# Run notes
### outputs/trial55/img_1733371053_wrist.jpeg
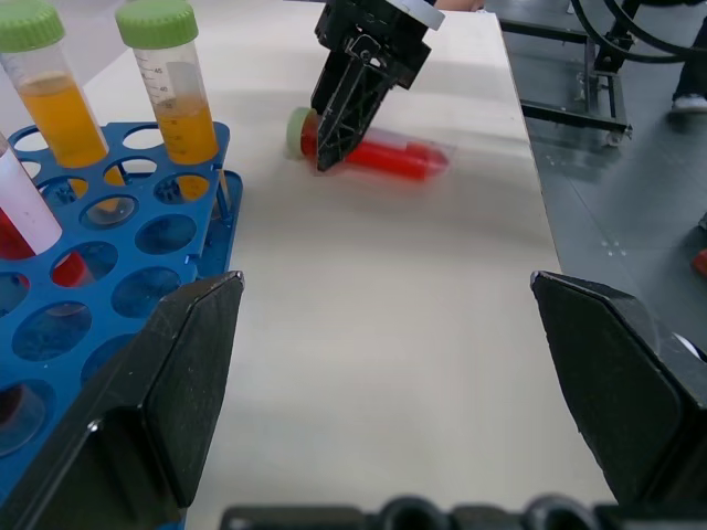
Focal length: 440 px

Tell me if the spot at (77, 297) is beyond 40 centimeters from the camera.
no
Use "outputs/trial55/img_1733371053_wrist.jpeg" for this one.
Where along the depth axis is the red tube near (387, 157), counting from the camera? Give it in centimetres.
~29.4 centimeters
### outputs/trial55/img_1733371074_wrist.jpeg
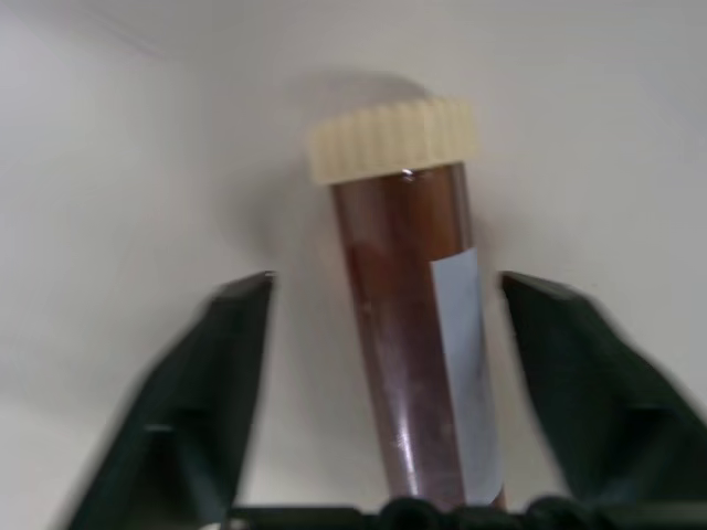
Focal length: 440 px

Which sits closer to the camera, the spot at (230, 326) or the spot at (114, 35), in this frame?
the spot at (230, 326)
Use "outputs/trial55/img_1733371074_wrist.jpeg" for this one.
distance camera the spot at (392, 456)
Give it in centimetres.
~9.8 centimeters
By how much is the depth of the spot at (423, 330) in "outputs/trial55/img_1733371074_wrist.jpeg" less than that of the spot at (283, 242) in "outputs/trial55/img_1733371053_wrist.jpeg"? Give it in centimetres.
18.5 centimeters
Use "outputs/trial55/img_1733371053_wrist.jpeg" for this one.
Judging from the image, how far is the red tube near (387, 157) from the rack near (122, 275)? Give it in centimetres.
~18.2 centimeters
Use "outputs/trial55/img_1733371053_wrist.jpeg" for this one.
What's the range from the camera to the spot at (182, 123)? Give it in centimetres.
~22.8 centimeters
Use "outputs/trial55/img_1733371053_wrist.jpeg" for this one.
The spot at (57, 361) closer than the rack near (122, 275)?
yes
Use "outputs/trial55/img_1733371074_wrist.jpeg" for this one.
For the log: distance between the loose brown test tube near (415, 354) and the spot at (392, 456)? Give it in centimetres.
~2.7 centimeters
